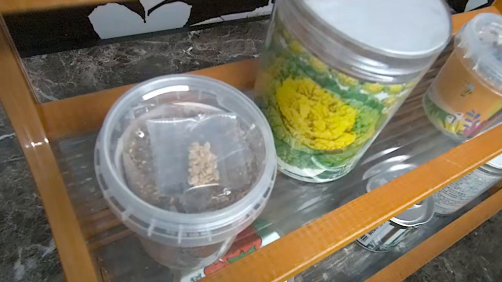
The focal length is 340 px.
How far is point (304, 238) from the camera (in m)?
0.194
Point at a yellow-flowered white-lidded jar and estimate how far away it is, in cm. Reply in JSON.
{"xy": [336, 94], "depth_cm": 15.9}
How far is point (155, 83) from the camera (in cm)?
14.2
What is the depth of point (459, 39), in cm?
23.8
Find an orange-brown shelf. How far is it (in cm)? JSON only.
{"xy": [331, 231], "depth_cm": 20.1}
